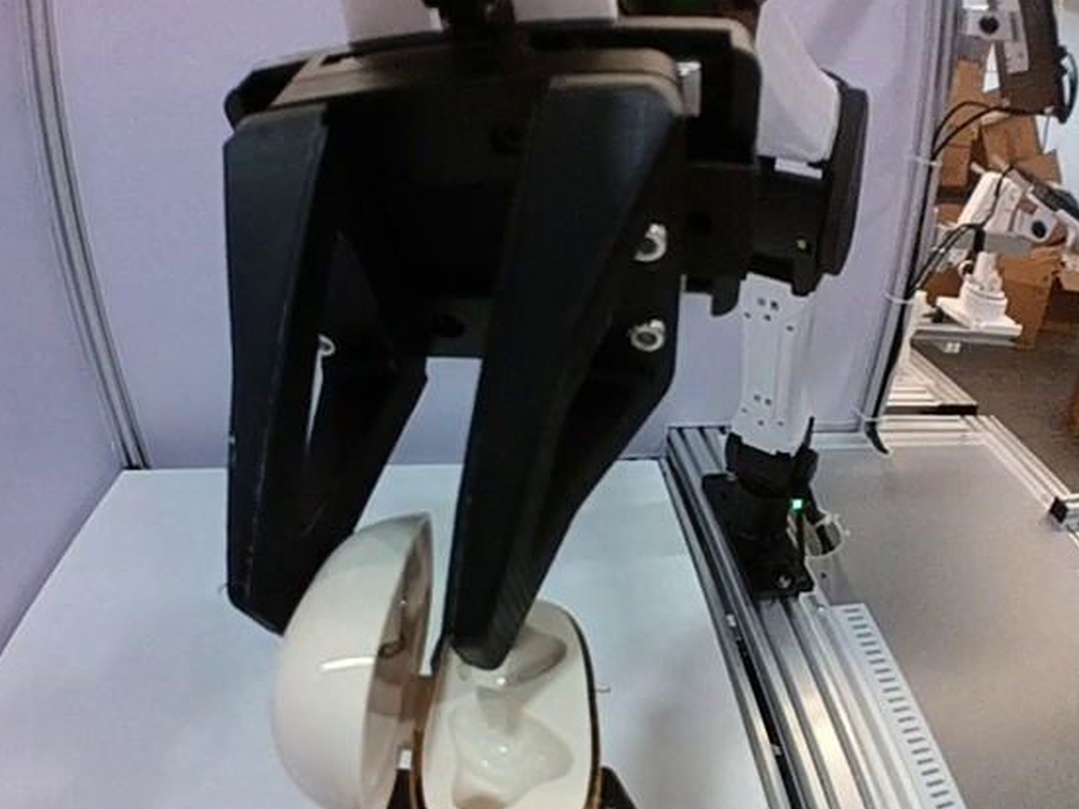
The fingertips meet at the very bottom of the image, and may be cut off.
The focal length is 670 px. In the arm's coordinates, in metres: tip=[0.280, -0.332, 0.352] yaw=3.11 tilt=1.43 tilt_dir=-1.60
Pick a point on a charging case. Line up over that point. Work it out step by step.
Charging case: pixel (500, 741)
Spot straight below the gripper: (499, 798)
Gap right in the picture ≈ 0.000 m
Gap up in the picture ≈ -0.006 m (measured in the arm's xy plane; from this camera angle, the point appears above the landing spot)
Picture right, in the arm's axes = (cos(yaw), sin(yaw)) = (cos(3.11), sin(3.11)) = (-1.000, 0.032)
Picture up, in the arm's axes = (-sin(yaw), cos(yaw)) = (-0.032, -1.000)
Move = gap right × picture right + gap up × picture up = 0.000 × (-1.000, 0.032) + (-0.006) × (-0.032, -1.000) = (0.000, 0.006) m
Goal = tip + move = (0.280, -0.332) + (0.000, 0.006) = (0.280, -0.326) m
Distance to move = √(0.000² + 0.006²) = 0.006 m
Lined up to begin with (within 0.02 m)? 0.006 < 0.02, so yes
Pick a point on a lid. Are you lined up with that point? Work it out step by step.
Lid: pixel (353, 649)
Spot straight below the gripper: (499, 798)
Gap right in the picture ≈ -0.015 m
Gap up in the picture ≈ -0.001 m
Picture right, in the arm's axes = (cos(yaw), sin(yaw)) = (cos(3.11), sin(3.11)) = (-1.000, 0.032)
Picture up, in the arm's axes = (-sin(yaw), cos(yaw)) = (-0.032, -1.000)
Move = gap right × picture right + gap up × picture up = -0.015 × (-1.000, 0.032) + (-0.001) × (-0.032, -1.000) = (0.015, 0.001) m
Goal = tip + move = (0.280, -0.332) + (0.015, 0.001) = (0.295, -0.331) m
Distance to move = √(0.015² + 0.001²) = 0.015 m
Lined up (within 0.02 m)? 0.015 < 0.02, so yes
